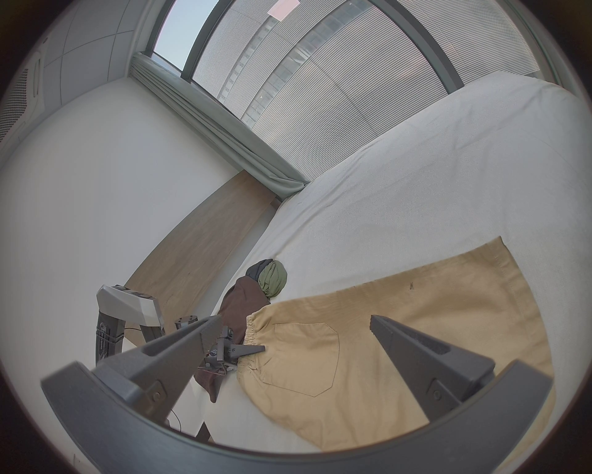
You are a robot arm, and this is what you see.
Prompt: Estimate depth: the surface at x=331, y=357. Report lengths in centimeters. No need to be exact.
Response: The camera is 21 centimeters from the surface at x=331, y=357.

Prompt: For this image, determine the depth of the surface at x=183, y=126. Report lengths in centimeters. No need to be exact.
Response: The surface at x=183, y=126 sits about 110 centimeters away.

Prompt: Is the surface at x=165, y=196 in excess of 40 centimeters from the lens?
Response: yep

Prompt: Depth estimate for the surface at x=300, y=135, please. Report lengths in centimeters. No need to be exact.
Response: About 109 centimeters from the camera.

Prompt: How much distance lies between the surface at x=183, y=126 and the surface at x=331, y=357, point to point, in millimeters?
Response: roughly 1845 millimeters

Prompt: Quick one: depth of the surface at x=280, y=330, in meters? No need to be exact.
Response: 0.29 meters, roughly.

